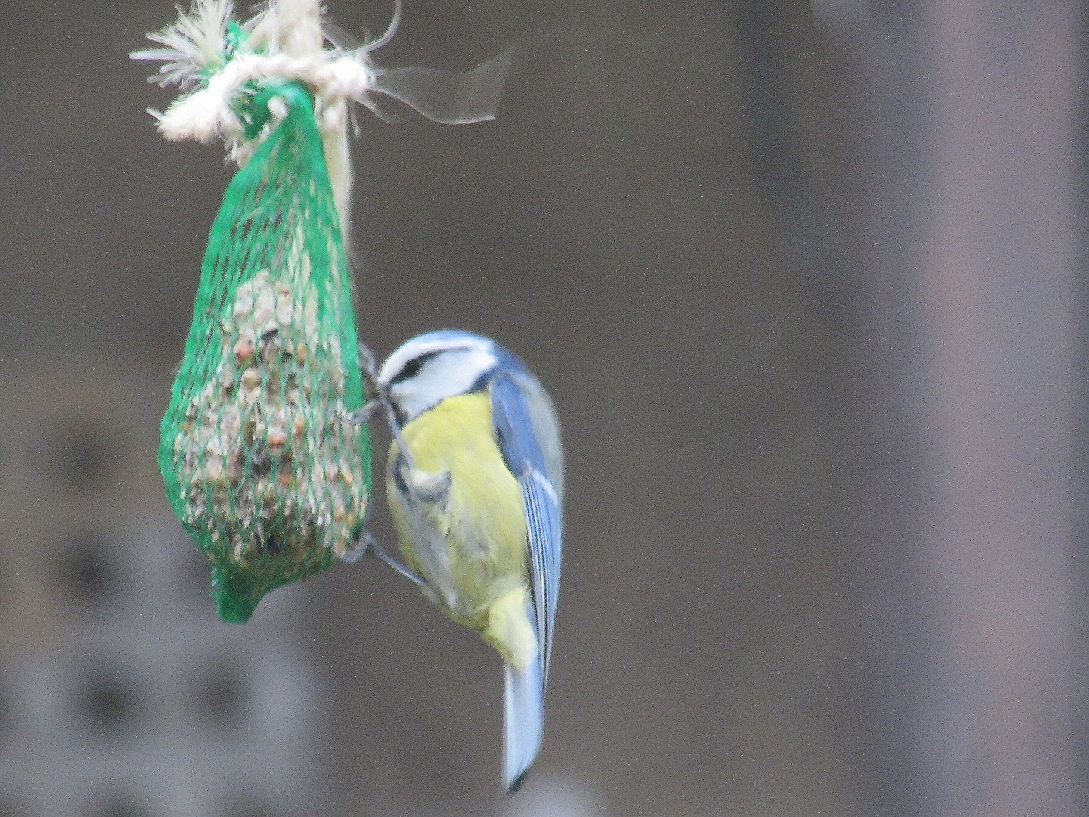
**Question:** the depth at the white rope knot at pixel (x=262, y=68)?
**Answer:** 40.6 cm

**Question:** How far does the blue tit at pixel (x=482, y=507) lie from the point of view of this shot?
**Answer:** 45.6 cm

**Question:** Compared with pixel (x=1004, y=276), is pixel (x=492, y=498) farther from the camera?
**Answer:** no

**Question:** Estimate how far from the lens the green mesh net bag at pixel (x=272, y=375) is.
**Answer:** 41.6 cm

